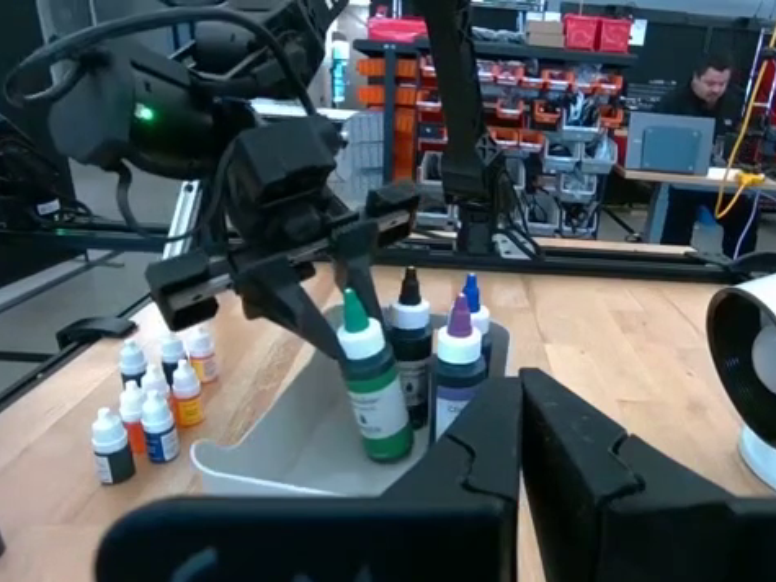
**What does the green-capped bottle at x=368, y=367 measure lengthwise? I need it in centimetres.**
11.3 centimetres

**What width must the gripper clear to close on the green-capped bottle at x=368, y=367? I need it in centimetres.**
3.0 centimetres

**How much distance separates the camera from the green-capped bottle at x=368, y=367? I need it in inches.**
12.4 inches

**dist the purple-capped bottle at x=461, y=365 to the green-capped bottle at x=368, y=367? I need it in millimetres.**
55 millimetres

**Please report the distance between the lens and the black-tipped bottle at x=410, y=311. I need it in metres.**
0.349 metres

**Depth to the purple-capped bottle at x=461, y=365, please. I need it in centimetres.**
31.7 centimetres

